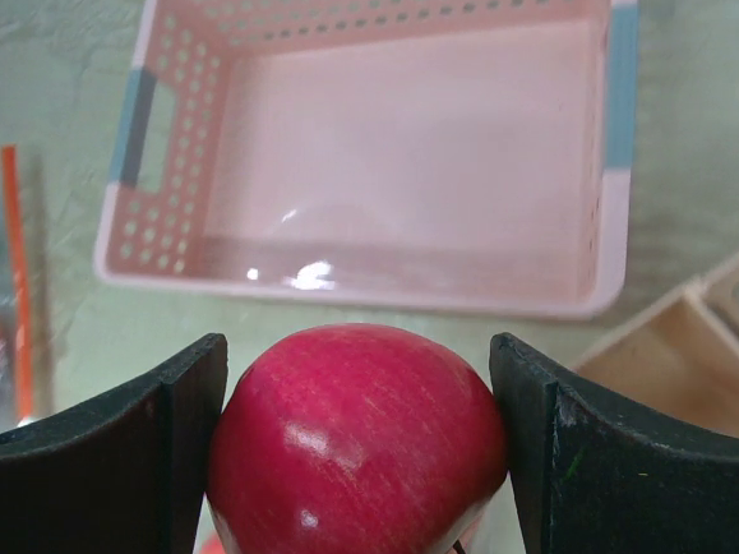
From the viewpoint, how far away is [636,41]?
0.227m

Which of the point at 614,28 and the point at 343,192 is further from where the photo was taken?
the point at 343,192

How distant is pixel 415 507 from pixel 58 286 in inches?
17.32

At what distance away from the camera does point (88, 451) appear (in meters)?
0.073

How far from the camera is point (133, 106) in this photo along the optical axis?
0.320 metres

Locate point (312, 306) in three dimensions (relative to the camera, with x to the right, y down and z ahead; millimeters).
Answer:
(-39, 21, 344)

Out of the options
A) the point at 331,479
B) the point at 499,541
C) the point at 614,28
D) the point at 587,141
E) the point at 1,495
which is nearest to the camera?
the point at 1,495

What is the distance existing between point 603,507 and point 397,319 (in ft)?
0.795

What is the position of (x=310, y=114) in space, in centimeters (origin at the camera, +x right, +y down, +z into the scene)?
(-4.3, -12.0, 37.2)

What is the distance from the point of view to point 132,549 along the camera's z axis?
0.086m

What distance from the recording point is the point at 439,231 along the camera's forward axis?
322 millimetres

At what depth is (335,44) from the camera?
1.218 ft

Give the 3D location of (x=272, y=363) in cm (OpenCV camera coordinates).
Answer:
(-2.3, 2.0, 11.7)

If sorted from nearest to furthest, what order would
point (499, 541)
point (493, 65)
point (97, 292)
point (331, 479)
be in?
point (331, 479)
point (499, 541)
point (493, 65)
point (97, 292)

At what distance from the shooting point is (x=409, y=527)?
0.304ft

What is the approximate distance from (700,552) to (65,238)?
0.494 metres

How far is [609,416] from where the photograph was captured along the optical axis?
8.4 centimetres

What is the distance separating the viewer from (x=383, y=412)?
10.1 centimetres

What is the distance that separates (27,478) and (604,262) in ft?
0.683

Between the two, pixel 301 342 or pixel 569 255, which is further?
pixel 569 255

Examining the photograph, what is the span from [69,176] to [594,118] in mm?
435

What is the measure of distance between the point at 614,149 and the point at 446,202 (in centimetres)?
12.0

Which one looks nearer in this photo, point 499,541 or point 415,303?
point 415,303
